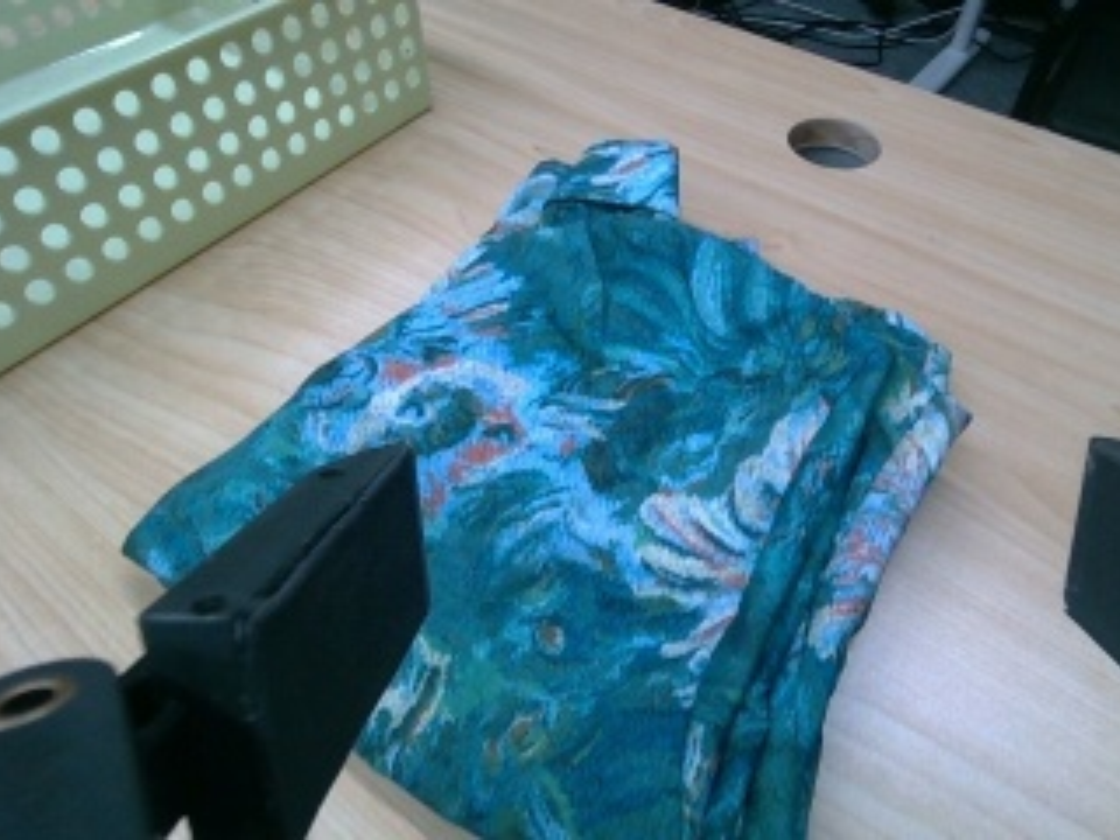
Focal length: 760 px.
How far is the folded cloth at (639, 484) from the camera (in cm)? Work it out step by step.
Real span ≈ 19.3 cm
Edges: (389, 775), (807, 290)
Span in pixels = √((807 - 389)² + (775 - 290)²) = 640 px
Distance = focal length × real span / span in pixels = 760 × 19.3 / 640 = 22.9 cm
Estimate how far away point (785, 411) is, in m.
0.251
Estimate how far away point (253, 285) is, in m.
0.318
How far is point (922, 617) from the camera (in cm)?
24.0
